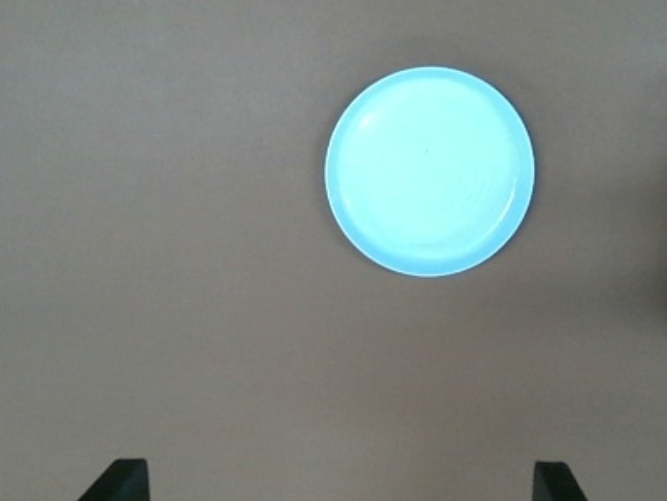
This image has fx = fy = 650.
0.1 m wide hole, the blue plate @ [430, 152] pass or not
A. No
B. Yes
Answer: A. No
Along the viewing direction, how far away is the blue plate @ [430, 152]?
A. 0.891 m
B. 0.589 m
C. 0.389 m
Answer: B. 0.589 m
